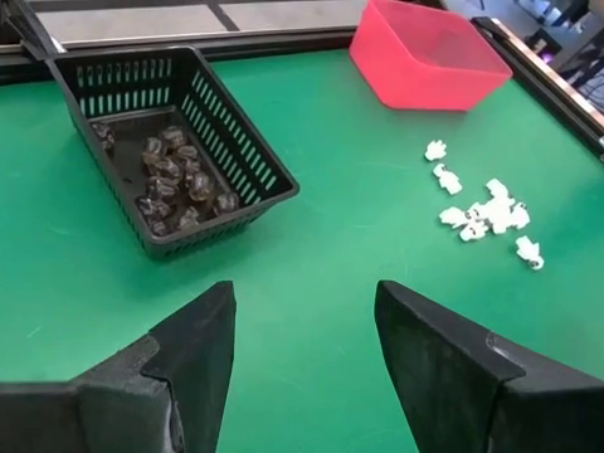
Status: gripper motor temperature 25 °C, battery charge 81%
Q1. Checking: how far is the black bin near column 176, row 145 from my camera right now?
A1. 32.4 cm

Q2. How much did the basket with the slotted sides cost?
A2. I can't tell that from a photo.

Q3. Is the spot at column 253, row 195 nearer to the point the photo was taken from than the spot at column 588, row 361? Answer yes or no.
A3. yes

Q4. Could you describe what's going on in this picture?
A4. Two dark gripper fingers reach over a green work surface. A black slotted basket holding small, dark, shiny pieces sits on the left, and a bright pinkish-red container is at the upper right. Several small white pieces are scattered on the right side of the surface.

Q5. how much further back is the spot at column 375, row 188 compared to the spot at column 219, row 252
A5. 12.8 cm

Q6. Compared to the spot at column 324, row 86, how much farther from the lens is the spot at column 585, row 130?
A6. 20.4 cm

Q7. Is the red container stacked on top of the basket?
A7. No, they're apart.

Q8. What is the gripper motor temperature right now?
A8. 25 °C

